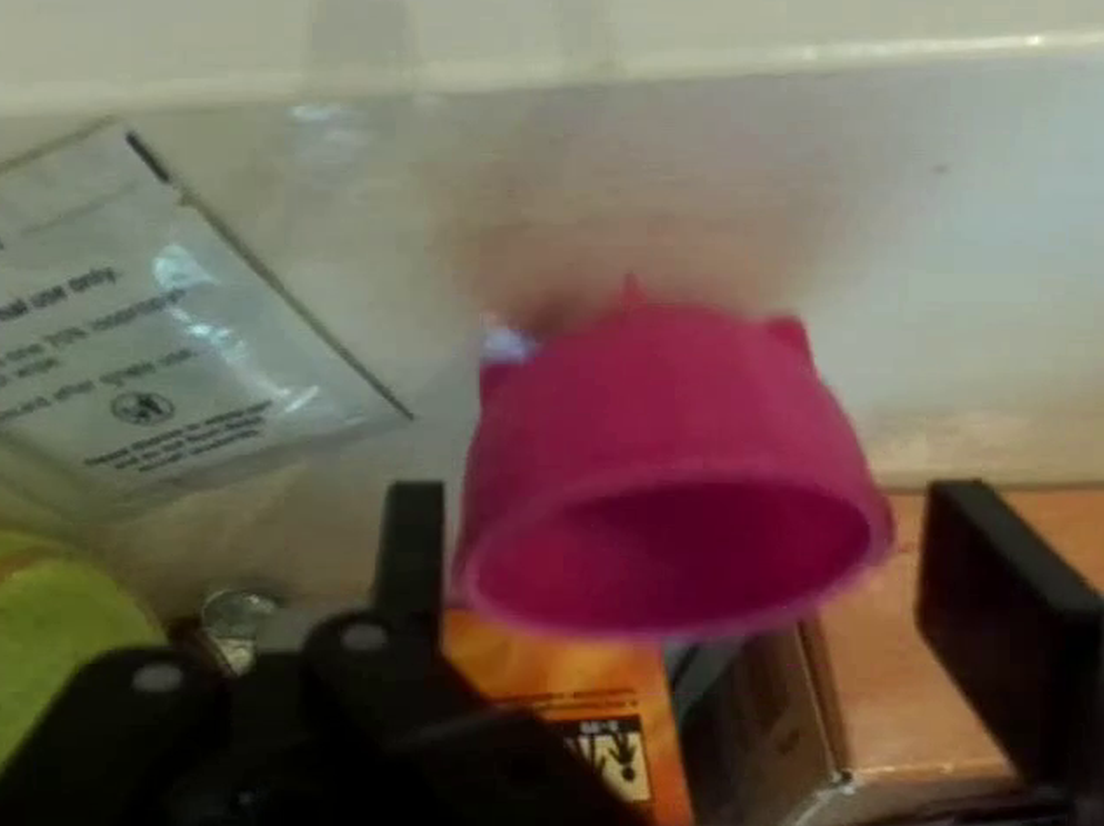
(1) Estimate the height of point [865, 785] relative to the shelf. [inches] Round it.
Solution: about 2 in
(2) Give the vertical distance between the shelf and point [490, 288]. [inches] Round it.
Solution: about 0 in
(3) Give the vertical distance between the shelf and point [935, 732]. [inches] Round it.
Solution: about 2 in
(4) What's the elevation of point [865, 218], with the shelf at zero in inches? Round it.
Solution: about 0 in
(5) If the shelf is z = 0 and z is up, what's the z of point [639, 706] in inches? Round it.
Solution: about 1 in
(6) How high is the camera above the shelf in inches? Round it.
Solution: about 4 in
